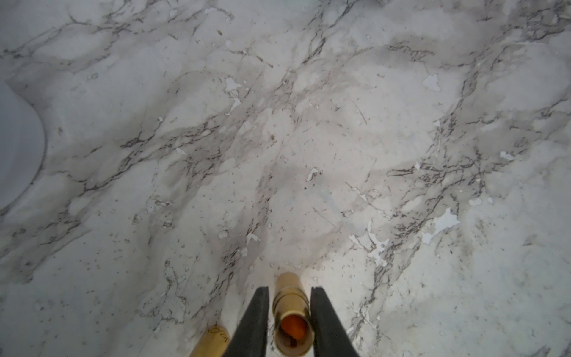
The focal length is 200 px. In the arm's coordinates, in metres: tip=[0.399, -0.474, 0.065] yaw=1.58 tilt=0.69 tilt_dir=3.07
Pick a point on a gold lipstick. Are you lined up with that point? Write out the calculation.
Gold lipstick: pixel (292, 312)
Going straight down, the gripper lands at: (288, 295)
Gap right in the image ≈ 0.001 m
Gap up in the image ≈ -0.001 m
Image right, in the arm's axes = (cos(yaw), sin(yaw)) = (cos(1.58), sin(1.58)) = (-0.009, 1.000)
Image up, in the arm's axes = (-sin(yaw), cos(yaw)) = (-1.000, -0.009)
Move = gap right × image right + gap up × image up = 0.001 × (-0.009, 1.000) + (-0.001) × (-1.000, -0.009) = (0.001, 0.001) m
Target = tip + move = (0.399, -0.474) + (0.001, 0.001) = (0.400, -0.473) m
Distance to move = √(0.001² + 0.001²) = 0.001 m
Lined up (within 0.02 m)? 0.001 < 0.02, so yes
